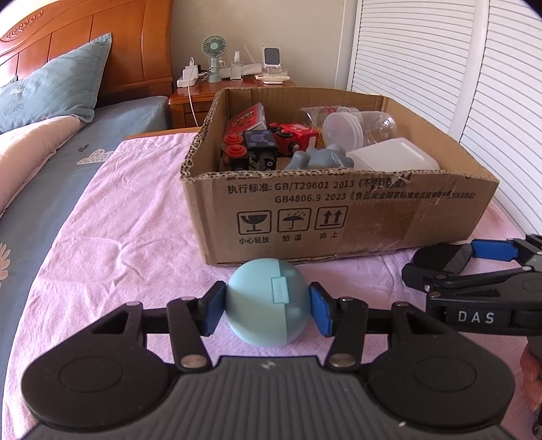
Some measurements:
pink blanket position in the image: 112,237
closest between pixel 215,315 and pixel 117,299: Pixel 215,315.
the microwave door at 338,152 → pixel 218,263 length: No microwave door in this image.
cardboard box pixel: 339,217
